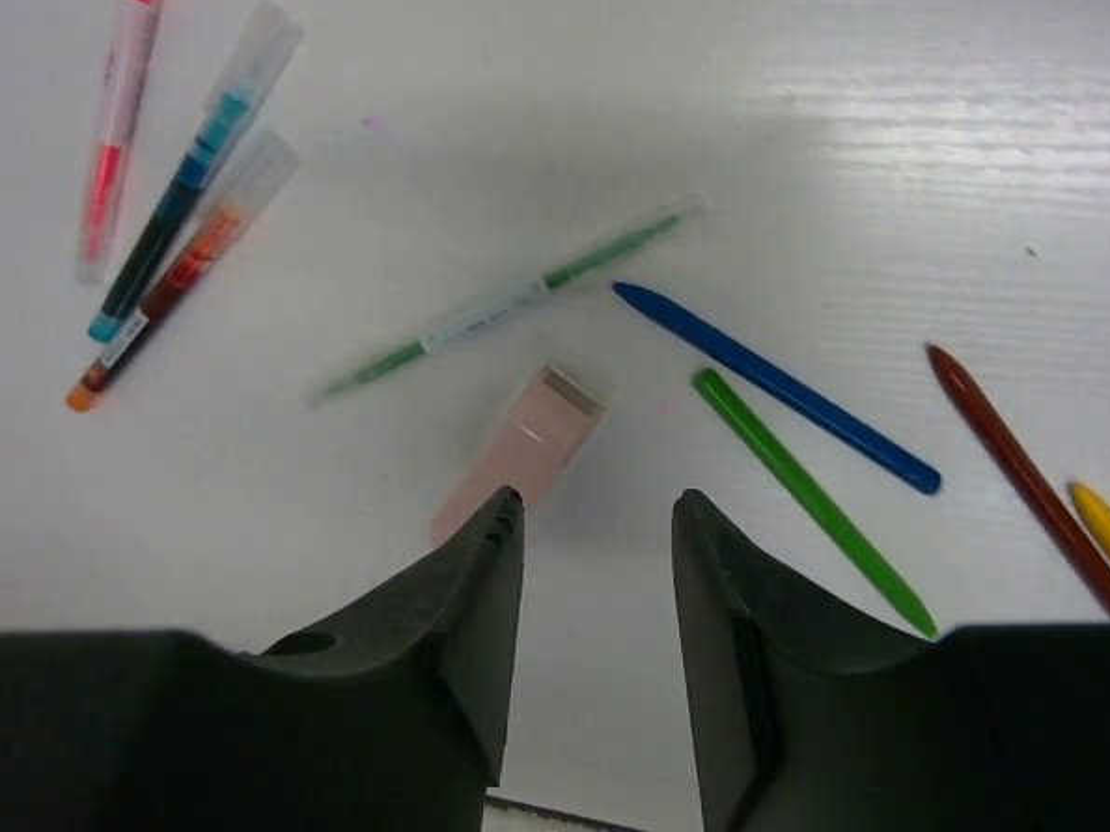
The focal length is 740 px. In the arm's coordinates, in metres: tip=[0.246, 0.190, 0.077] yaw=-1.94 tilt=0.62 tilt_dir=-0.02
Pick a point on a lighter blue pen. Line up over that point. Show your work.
Lighter blue pen: at (271, 38)
Spot straight below the gripper: (665, 388)
Offset right in the picture ≈ -0.125 m
Offset up in the picture ≈ 0.108 m
Picture right, in the arm's axes = (cos(yaw), sin(yaw)) = (cos(-1.94), sin(-1.94)) = (-0.361, -0.933)
Picture up, in the arm's axes = (-sin(yaw), cos(yaw)) = (0.933, -0.361)
Move = offset right · picture right + offset up · picture up = -0.125 · (-0.361, -0.933) + 0.108 · (0.933, -0.361) = (0.146, 0.078) m
Goal = tip + move = (0.246, 0.190) + (0.146, 0.078) = (0.392, 0.268) m
Length of the move = √(0.146² + 0.078²) = 0.166 m
Lined up already (within 0.02 m)? 0.166 ≥ 0.02, so no
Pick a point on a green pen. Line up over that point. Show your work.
Green pen: at (482, 318)
Spot straight below the gripper: (665, 388)
Offset right in the picture ≈ -0.060 m
Offset up in the picture ≈ 0.021 m
Picture right, in the arm's axes = (cos(yaw), sin(yaw)) = (cos(-1.94), sin(-1.94)) = (-0.361, -0.933)
Picture up, in the arm's axes = (-sin(yaw), cos(yaw)) = (0.933, -0.361)
Move = offset right · picture right + offset up · picture up = -0.060 · (-0.361, -0.933) + 0.021 · (0.933, -0.361) = (0.041, 0.048) m
Goal = tip + move = (0.246, 0.190) + (0.041, 0.048) = (0.287, 0.238) m
Length of the move = √(0.041² + 0.048²) = 0.063 m
Lined up already (within 0.02 m)? 0.063 ≥ 0.02, so no
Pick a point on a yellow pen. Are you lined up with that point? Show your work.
Yellow pen: at (1101, 519)
Spot straight below the gripper: (665, 388)
Offset right in the picture ≈ 0.132 m
Offset up in the picture ≈ -0.034 m
Picture right, in the arm's axes = (cos(yaw), sin(yaw)) = (cos(-1.94), sin(-1.94)) = (-0.361, -0.933)
Picture up, in the arm's axes = (-sin(yaw), cos(yaw)) = (0.933, -0.361)
Move = offset right · picture right + offset up · picture up = 0.132 · (-0.361, -0.933) + (-0.034) · (0.933, -0.361) = (-0.079, -0.111) m
Goal = tip + move = (0.246, 0.190) + (-0.079, -0.111) = (0.167, 0.079) m
Length of the move = √((-0.079)² + (-0.111)²) = 0.136 m
Lined up (within 0.02 m)? 0.136 ≥ 0.02, so no
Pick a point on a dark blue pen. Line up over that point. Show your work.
Dark blue pen: at (648, 301)
Spot straight below the gripper: (665, 388)
Offset right in the picture ≈ -0.005 m
Offset up in the picture ≈ 0.028 m
Picture right, in the arm's axes = (cos(yaw), sin(yaw)) = (cos(-1.94), sin(-1.94)) = (-0.361, -0.933)
Picture up, in the arm's axes = (-sin(yaw), cos(yaw)) = (0.933, -0.361)
Move = offset right · picture right + offset up · picture up = -0.005 · (-0.361, -0.933) + 0.028 · (0.933, -0.361) = (0.028, -0.005) m
Goal = tip + move = (0.246, 0.190) + (0.028, -0.005) = (0.274, 0.185) m
Length of the move = √(0.028² + (-0.005)²) = 0.028 m
Lined up already (within 0.02 m)? 0.028 ≥ 0.02, so no
